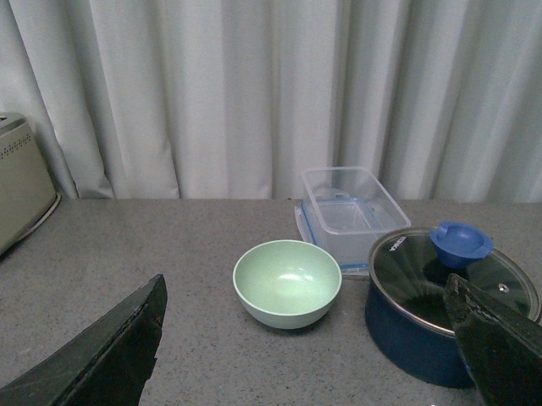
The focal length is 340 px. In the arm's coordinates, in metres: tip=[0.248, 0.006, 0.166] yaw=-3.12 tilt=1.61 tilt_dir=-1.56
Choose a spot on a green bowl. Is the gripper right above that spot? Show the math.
Green bowl: at (288, 282)
Going straight down, the gripper lands: below the picture
Error right in the picture ≈ 0.009 m
Error up in the picture ≈ 0.290 m
Picture right, in the arm's axes = (cos(yaw), sin(yaw)) = (cos(-3.12), sin(-3.12)) = (-1.000, -0.022)
Picture up, in the arm's axes = (-sin(yaw), cos(yaw)) = (0.022, -1.000)
Move = error right * picture right + error up * picture up = 0.009 * (-1.000, -0.022) + 0.290 * (0.022, -1.000) = (-0.003, -0.290) m
New position = tip + move = (0.248, 0.006) + (-0.003, -0.290) = (0.245, -0.284) m
Distance to move = sqrt((-0.003)^2 + (-0.290)^2) = 0.290 m
Lined up (within 0.02 m)? 0.290 >= 0.02, so no
